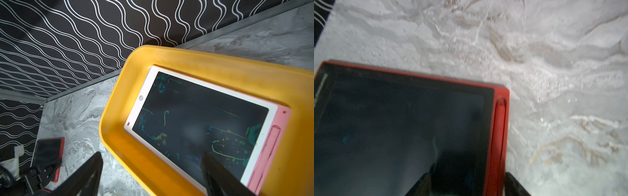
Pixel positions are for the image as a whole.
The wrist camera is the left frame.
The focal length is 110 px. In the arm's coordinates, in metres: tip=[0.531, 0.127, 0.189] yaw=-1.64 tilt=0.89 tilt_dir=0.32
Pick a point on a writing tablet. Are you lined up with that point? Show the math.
Writing tablet: pixel (195, 122)
Going straight down, the gripper lands at: (185, 147)
Offset right in the image ≈ 0.025 m
Offset up in the image ≈ 0.046 m
Image right, in the arm's axes = (cos(yaw), sin(yaw)) = (cos(-1.64), sin(-1.64)) = (-0.069, -0.998)
Image up, in the arm's axes = (-sin(yaw), cos(yaw)) = (0.998, -0.069)
Move = offset right × image right + offset up × image up = 0.025 × (-0.069, -0.998) + 0.046 × (0.998, -0.069) = (0.044, -0.028) m
Target = tip + move = (0.531, 0.127) + (0.044, -0.028) = (0.575, 0.099) m
Length of the move = √(0.044² + (-0.028)²) = 0.052 m
Lined up (within 0.02 m)? 0.052 ≥ 0.02, so no
